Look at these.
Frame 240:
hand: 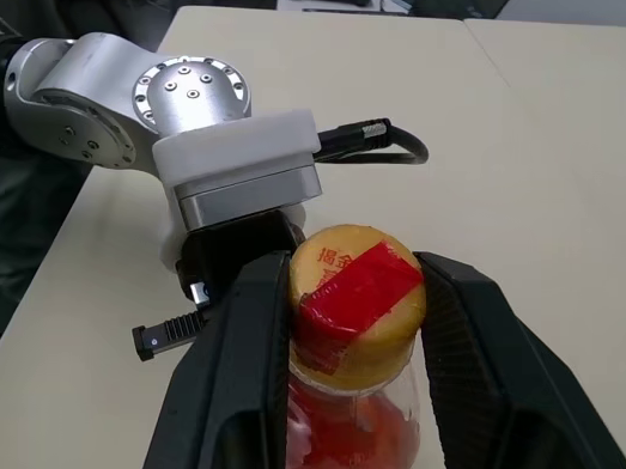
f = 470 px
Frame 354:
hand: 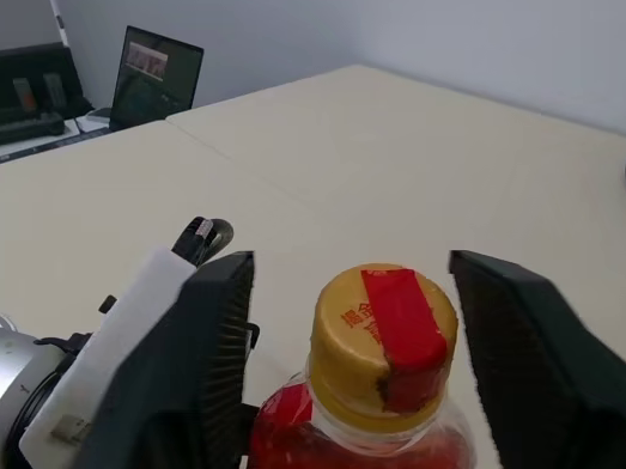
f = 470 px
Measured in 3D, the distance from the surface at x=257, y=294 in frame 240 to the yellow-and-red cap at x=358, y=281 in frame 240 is 0.8 inches.
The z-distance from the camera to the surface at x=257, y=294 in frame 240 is 3.0 inches.
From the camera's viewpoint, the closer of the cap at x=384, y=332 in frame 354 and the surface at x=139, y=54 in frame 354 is the cap at x=384, y=332 in frame 354.
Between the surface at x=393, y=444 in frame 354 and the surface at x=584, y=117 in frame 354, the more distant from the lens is the surface at x=584, y=117 in frame 354.
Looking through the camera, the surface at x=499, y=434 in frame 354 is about 3.1 inches away.
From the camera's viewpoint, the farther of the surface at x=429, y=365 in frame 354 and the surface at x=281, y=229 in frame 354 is the surface at x=281, y=229 in frame 354.
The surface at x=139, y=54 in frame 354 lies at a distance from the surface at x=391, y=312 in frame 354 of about 38.4 inches.
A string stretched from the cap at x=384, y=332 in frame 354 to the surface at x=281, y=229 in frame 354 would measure 13.7 inches.
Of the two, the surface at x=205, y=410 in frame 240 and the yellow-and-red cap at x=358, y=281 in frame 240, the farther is the yellow-and-red cap at x=358, y=281 in frame 240.
